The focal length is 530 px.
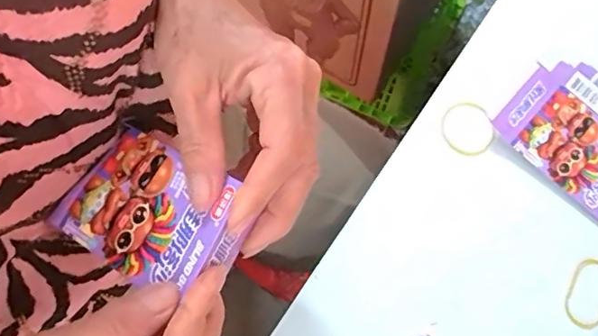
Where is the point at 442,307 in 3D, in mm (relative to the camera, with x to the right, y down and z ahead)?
(104, 101, 380)

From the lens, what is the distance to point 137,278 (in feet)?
0.814

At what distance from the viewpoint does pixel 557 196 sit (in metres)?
0.395

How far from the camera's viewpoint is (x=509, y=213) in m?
0.393

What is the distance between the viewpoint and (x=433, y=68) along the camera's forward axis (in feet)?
3.786

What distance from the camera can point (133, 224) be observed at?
0.853ft

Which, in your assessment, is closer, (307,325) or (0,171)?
(0,171)

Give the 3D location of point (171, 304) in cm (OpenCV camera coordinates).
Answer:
(-5.6, 6.0, 23.2)

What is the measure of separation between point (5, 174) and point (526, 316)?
1.109 ft

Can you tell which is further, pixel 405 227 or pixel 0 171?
pixel 405 227

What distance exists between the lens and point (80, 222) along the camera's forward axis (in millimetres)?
271

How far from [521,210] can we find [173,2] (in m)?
0.289

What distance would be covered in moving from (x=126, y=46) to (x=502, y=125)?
28.3cm

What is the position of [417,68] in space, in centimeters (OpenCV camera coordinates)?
(25.7, -21.6, 114.8)

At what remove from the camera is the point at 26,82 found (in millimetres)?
218

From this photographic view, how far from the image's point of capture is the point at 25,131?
23.2 centimetres

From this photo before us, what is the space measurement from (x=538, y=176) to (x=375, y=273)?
14.4 cm

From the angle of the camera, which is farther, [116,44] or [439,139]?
[439,139]

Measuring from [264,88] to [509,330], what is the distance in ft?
0.861

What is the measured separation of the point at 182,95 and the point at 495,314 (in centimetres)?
27.3

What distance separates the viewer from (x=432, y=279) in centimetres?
38.7
